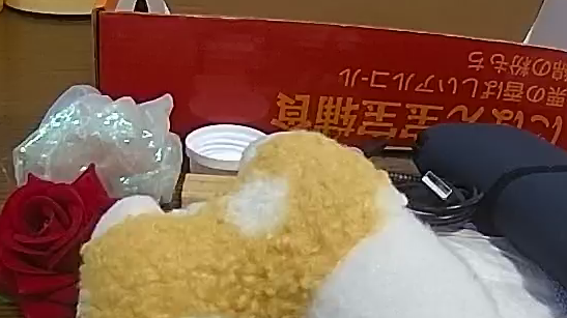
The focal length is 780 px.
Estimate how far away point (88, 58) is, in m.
0.500
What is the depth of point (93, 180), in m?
0.275
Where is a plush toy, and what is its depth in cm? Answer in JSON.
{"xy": [310, 263], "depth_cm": 21.0}
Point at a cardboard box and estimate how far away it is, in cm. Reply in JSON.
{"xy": [362, 48], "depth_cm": 35.7}
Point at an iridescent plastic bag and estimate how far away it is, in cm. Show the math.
Position in the image: (125, 137)
Edge pixels: (33, 132), (183, 151)
Size in pixels = √((183 − 33)² + (151 − 132)²) = 151 px
Actual size ≈ 5.9 cm
Depth = focal length × actual size / size in pixels = 780 × 5.9 / 151 = 30.5 cm
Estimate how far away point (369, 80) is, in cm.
36.7
